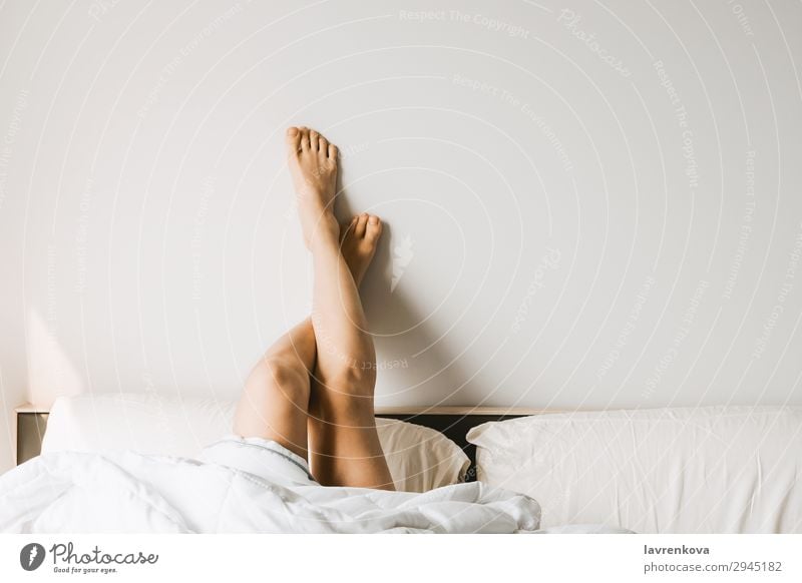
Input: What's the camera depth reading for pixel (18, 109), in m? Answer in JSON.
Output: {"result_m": 1.92}
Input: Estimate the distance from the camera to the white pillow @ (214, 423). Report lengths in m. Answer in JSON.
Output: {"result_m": 1.91}
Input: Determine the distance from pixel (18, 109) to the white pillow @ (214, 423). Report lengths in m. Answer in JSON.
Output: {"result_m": 0.63}
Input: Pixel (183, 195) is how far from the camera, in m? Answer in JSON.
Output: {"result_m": 1.95}
